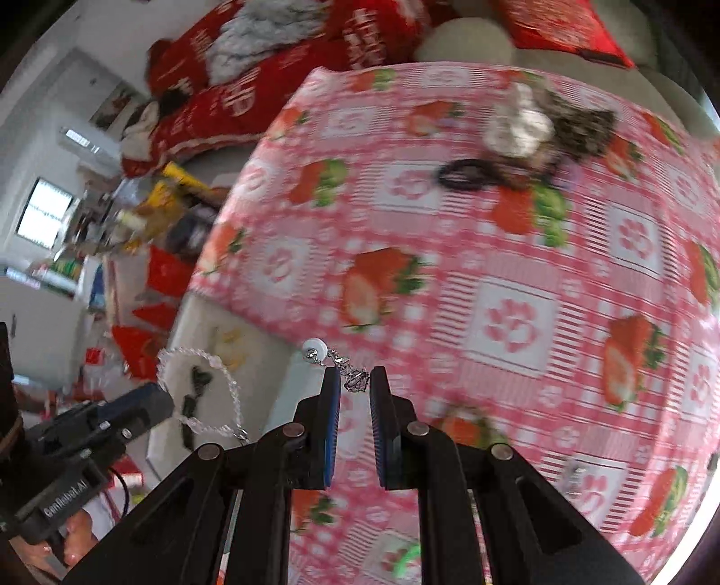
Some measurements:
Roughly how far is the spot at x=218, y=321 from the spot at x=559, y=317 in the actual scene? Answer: 14.5 in.
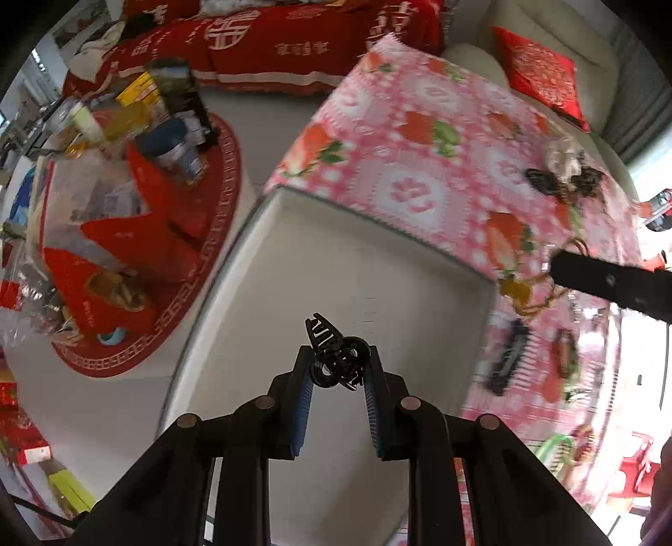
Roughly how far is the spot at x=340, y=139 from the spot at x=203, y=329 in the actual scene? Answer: 9.6 in.
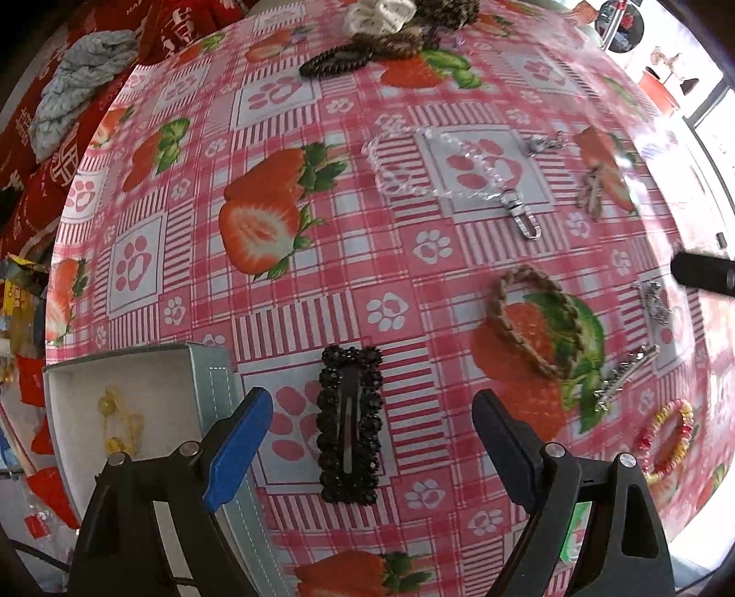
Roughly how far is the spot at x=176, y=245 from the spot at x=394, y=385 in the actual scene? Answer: 6.3 in.
